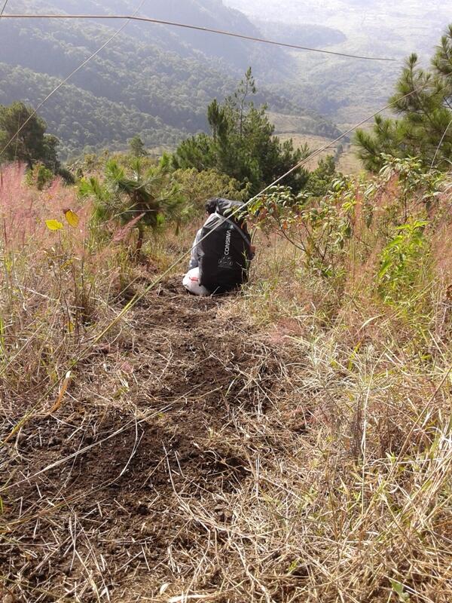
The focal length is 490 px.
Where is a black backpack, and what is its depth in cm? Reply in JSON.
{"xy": [224, 249], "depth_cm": 333.5}
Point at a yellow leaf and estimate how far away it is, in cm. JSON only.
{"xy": [61, 393], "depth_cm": 152.3}
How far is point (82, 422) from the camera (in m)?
1.896
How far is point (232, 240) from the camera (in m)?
3.381
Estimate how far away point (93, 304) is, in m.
2.580
